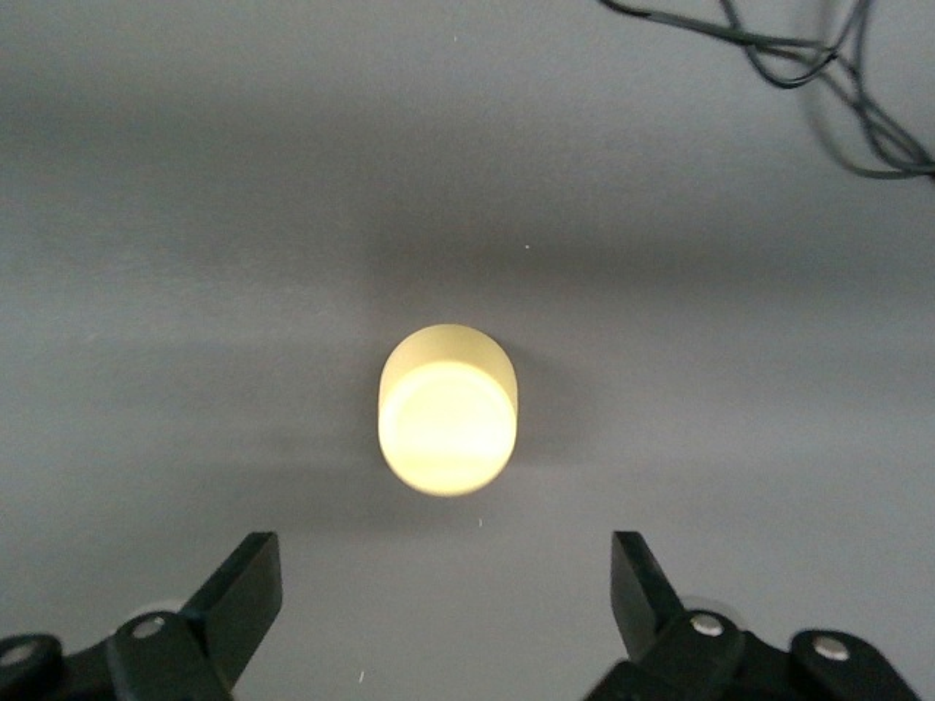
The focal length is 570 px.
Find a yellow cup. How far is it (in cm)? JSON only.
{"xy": [446, 411], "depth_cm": 22.8}
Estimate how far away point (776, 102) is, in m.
0.302
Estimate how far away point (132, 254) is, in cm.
29.9
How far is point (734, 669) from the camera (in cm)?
9.4
